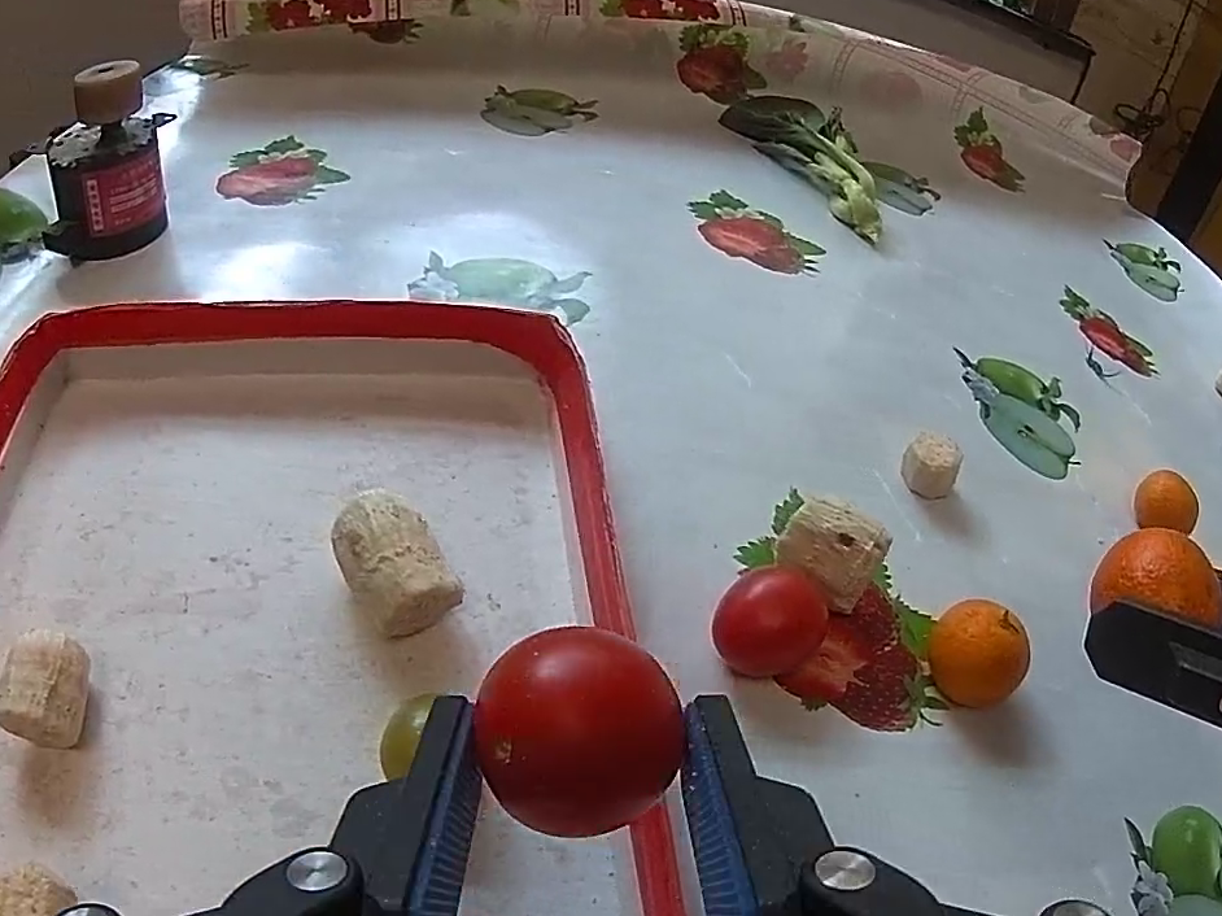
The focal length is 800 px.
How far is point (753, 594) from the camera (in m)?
0.222
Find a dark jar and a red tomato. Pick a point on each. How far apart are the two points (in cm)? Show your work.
Dark jar: pixel (109, 209), depth ~ 31.2 cm
Red tomato: pixel (577, 718), depth ~ 10.7 cm
Difference in the image plane ~ 27.9 cm
Depth difference = 31.2 - 10.7 = 20.5 cm
Total distance = sqrt(difference in the image plane**2 + depth difference**2) = sqrt(27.9**2 + 20.5**2) = 34.6 cm
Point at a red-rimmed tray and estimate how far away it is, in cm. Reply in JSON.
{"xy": [22, 378], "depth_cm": 23.7}
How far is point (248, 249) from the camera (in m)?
0.345
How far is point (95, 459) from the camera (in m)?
0.243
